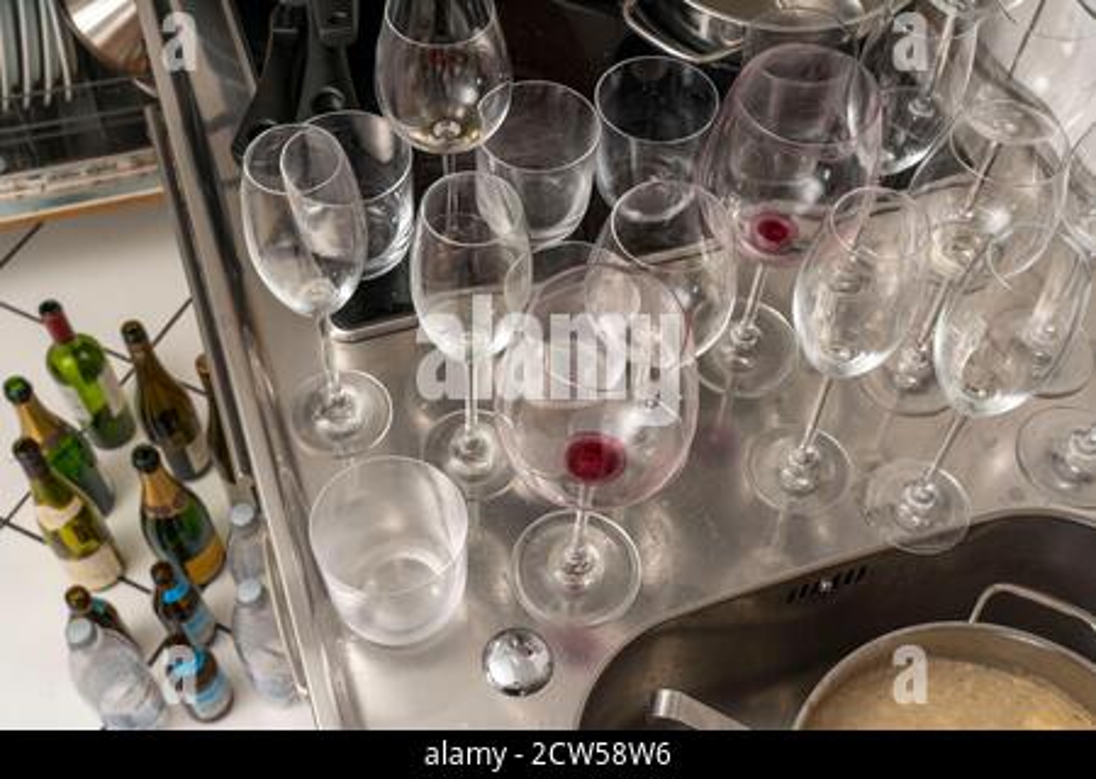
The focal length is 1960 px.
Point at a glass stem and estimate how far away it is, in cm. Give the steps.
Location: (330, 361)
Opposite edges: (322, 315), (332, 402)
Apparent size = sqrt((332 - 322)^2 + (402 - 315)^2) = 88 px
Actual size: about 5.3 cm
Depth = focal length * actual size / apparent size = 1960 * 5.3 / 88 = 118.0 cm
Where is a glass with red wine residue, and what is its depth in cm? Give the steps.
Location: (593, 429)
Opposite edges: (573, 624), (602, 249)
Apparent size = sqrt((602 - 573)^2 + (624 - 249)^2) = 376 px
Actual size: about 20.1 cm
Depth = focal length * actual size / apparent size = 1960 * 20.1 / 376 = 104.8 cm
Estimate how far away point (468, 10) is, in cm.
121.0
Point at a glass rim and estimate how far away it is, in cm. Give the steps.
Location: (400, 463)
Opposite edges: (310, 517), (468, 519)
Apparent size = sqrt((468 - 310)^2 + (519 - 517)^2) = 158 px
Actual size: about 8.8 cm
Depth = focal length * actual size / apparent size = 1960 * 8.8 / 158 = 109.2 cm
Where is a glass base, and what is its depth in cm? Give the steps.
Location: (583, 590)
Opposite edges: (512, 563), (639, 580)
Apparent size = sqrt((639 - 512)^2 + (580 - 563)^2) = 128 px
Actual size: about 7.2 cm
Depth = focal length * actual size / apparent size = 1960 * 7.2 / 128 = 110.2 cm
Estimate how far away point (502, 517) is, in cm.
113.6
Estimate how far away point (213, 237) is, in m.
1.23
